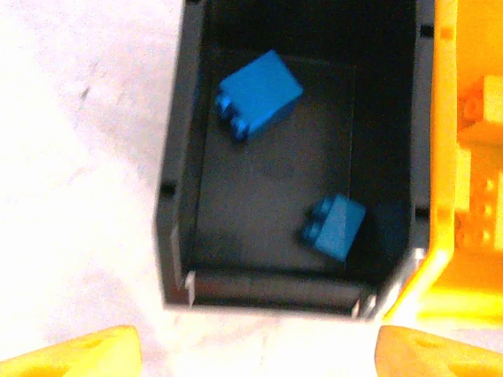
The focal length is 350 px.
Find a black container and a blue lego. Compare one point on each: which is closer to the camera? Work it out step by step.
Black container: pixel (236, 203), depth ≈ 22.4 cm
Blue lego: pixel (259, 95), depth ≈ 20.1 cm
Comparison: 20.1 < 22.4
Answer: blue lego
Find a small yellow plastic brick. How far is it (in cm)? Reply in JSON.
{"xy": [501, 106], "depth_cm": 21.8}
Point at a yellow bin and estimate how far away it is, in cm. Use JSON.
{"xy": [479, 276], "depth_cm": 23.4}
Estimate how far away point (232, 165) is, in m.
0.227
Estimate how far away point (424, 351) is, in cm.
7.3
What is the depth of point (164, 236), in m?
0.148
